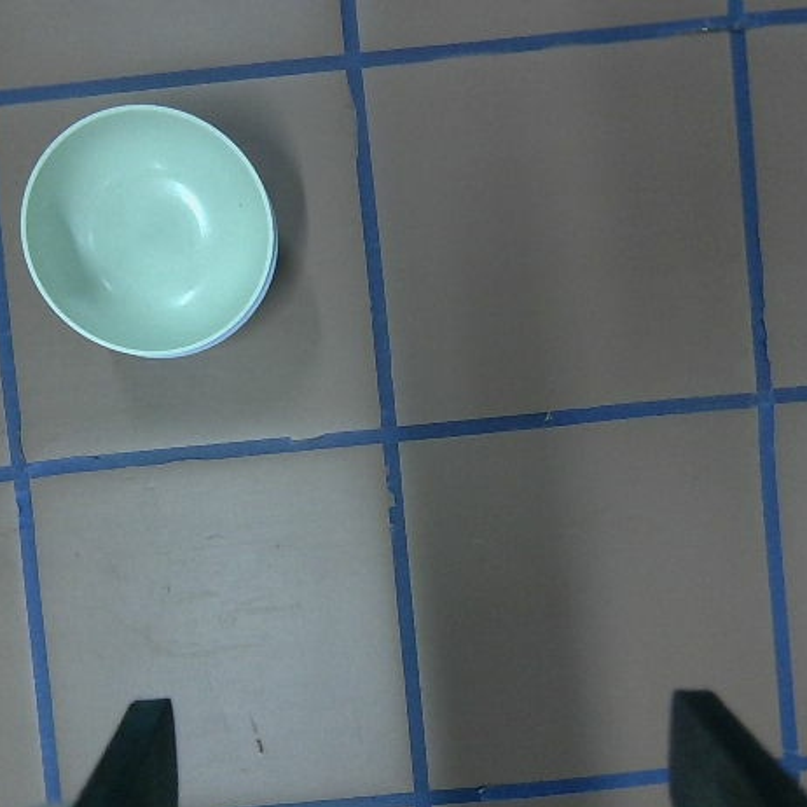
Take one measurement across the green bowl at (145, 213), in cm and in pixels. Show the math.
Real size ≈ 14.0 cm
Edges: (63, 317), (234, 145)
Apparent size = √((234 − 63)² + (317 − 145)²) = 243 px
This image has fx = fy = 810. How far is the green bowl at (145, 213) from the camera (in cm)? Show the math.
Distance = focal length × real size ÷ apparent size = 810 × 14.0 ÷ 243 = 46.7 cm
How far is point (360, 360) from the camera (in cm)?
52.2
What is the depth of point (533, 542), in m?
0.524
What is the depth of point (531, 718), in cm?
52.7
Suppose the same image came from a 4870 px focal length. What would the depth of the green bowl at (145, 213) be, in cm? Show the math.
Distance = focal length × real size ÷ apparent size = 4870 × 14.0 ÷ 243 = 280.6 cm
